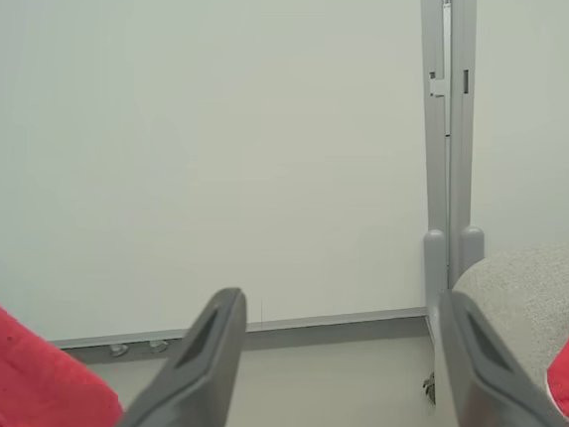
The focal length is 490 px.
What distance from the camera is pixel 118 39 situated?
796mm

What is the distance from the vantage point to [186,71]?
802 mm

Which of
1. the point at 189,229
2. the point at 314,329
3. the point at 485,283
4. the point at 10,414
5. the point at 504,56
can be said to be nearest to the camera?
the point at 10,414

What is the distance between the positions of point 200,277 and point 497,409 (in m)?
0.88

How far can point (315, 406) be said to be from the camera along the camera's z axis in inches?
31.69

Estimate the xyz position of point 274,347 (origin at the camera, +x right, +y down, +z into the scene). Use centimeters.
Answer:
(-2.0, 27.8, 99.0)

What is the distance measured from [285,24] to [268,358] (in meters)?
0.61

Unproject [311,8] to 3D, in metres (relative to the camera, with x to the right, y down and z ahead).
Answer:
(0.042, -0.303, 0.754)

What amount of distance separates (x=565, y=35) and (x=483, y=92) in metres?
0.14

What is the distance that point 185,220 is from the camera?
88.8 cm

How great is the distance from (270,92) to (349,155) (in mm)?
161

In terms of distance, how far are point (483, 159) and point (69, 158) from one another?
27.50 inches

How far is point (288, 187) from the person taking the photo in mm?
849

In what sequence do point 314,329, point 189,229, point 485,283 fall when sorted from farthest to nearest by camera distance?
point 314,329
point 189,229
point 485,283

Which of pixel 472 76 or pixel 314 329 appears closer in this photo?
pixel 472 76

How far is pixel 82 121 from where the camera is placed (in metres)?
0.85

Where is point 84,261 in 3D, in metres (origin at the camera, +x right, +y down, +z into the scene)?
(-0.372, 0.093, 0.935)

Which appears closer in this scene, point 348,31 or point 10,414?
point 10,414

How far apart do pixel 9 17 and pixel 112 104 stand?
191 mm

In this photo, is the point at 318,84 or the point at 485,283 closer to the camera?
the point at 485,283

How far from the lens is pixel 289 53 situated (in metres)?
0.78

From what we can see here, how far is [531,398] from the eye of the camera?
72 millimetres

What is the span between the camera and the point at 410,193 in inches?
32.67
